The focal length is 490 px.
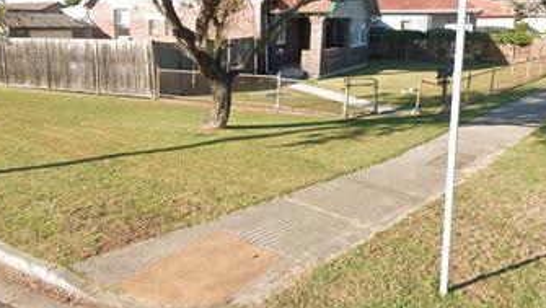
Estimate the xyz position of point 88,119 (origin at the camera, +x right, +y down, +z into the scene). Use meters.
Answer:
(-4.54, -0.84, 11.63)

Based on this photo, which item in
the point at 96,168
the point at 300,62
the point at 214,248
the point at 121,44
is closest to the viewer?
the point at 214,248

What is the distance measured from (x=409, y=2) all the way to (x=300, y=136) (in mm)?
32419

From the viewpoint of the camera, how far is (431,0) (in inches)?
1497

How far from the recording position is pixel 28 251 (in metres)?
4.64

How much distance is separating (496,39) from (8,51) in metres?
28.2

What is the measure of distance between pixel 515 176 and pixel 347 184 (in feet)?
8.59

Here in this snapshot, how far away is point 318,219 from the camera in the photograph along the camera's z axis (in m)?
5.85

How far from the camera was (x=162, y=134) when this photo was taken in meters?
10.1

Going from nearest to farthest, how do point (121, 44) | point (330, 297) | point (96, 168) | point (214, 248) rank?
point (330, 297) → point (214, 248) → point (96, 168) → point (121, 44)

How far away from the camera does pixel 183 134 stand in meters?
10.1

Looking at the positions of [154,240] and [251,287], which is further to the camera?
[154,240]

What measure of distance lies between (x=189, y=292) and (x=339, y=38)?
23.7m

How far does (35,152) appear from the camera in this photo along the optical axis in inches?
326

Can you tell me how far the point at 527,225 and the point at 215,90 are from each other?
21.5 ft

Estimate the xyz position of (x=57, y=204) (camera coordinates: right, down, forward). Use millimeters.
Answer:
(-2646, 617, 5845)

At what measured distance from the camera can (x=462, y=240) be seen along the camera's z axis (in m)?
5.41

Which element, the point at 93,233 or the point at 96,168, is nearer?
the point at 93,233

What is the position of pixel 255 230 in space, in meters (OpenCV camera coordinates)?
(-0.22, 0.82, 5.43)

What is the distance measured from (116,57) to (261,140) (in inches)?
346

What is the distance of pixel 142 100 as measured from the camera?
15531 millimetres

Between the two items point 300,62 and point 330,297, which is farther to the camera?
point 300,62

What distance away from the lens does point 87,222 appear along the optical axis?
5366 mm
